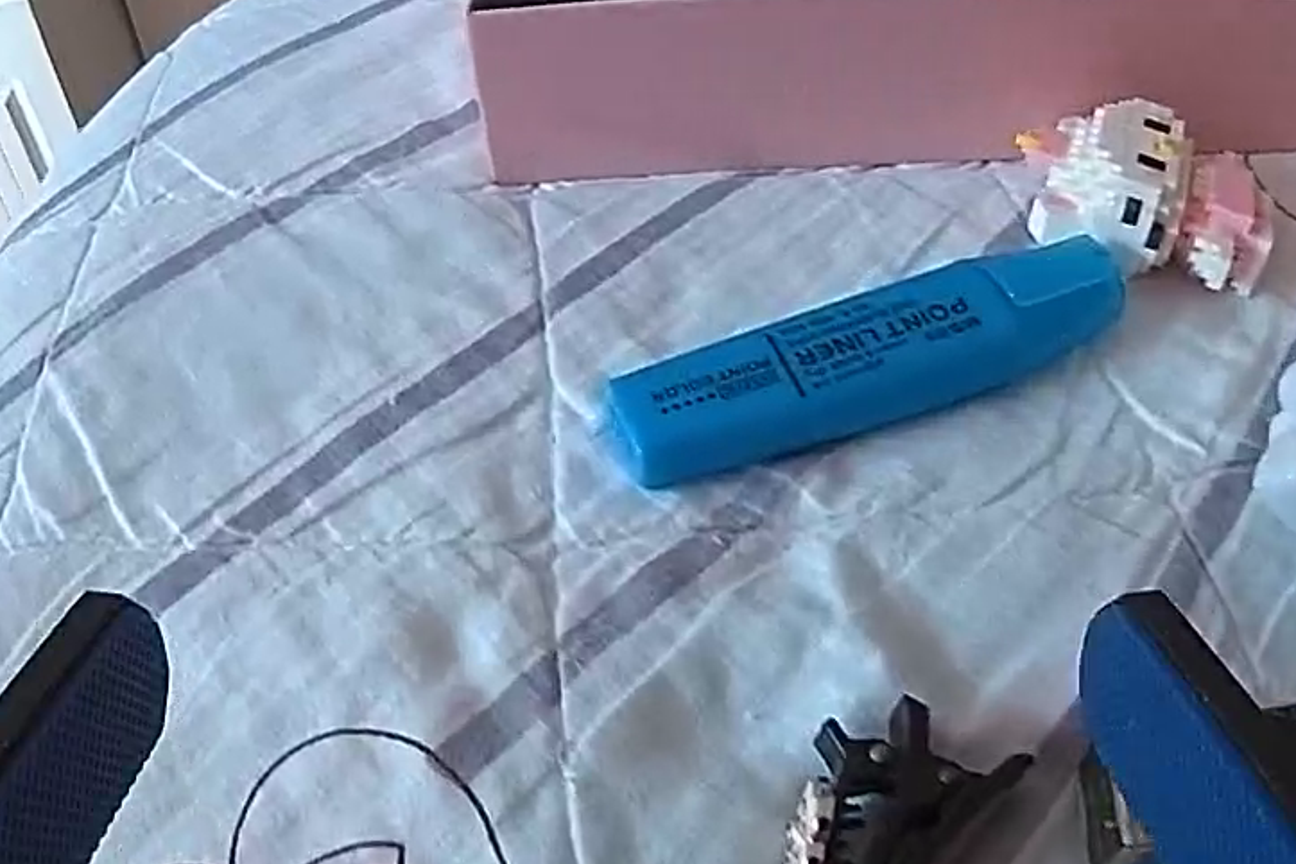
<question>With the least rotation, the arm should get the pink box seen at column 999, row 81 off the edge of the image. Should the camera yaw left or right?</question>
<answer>left</answer>
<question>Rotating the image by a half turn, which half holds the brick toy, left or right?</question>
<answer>left</answer>
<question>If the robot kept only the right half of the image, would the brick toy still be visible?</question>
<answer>yes</answer>
